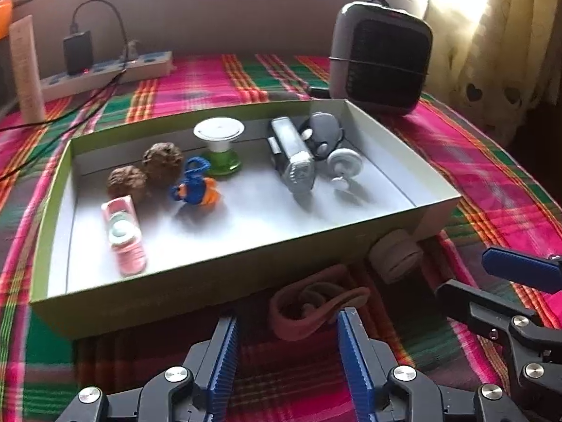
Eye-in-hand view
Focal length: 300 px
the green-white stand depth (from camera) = 0.189 m
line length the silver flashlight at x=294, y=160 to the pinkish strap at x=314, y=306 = 0.095 m
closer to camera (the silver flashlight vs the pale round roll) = the pale round roll
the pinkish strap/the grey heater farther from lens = the grey heater
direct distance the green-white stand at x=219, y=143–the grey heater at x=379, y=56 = 0.214 m
